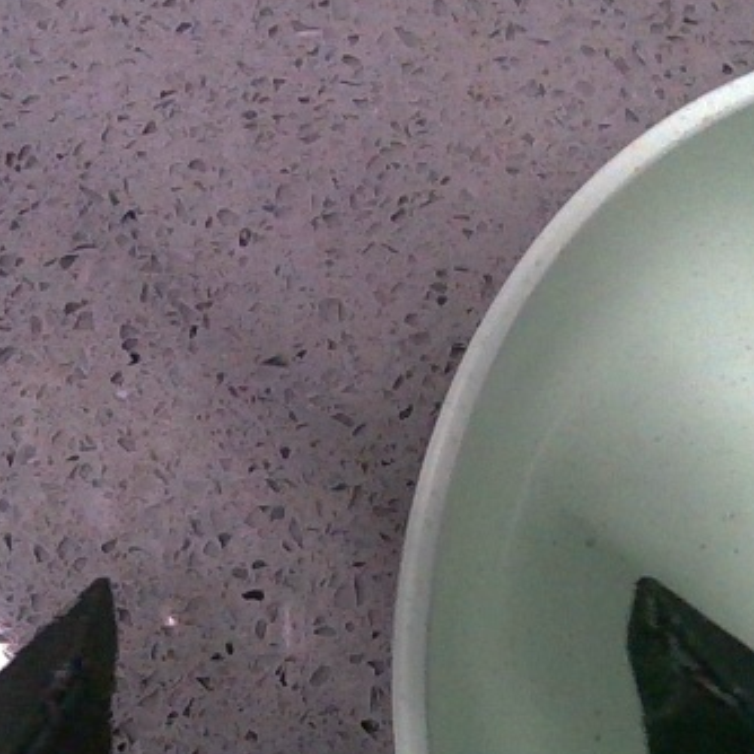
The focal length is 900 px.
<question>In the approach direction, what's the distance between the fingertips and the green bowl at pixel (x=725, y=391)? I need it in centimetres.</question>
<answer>3.9</answer>
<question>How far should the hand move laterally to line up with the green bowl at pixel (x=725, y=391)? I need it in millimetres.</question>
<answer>right 57</answer>
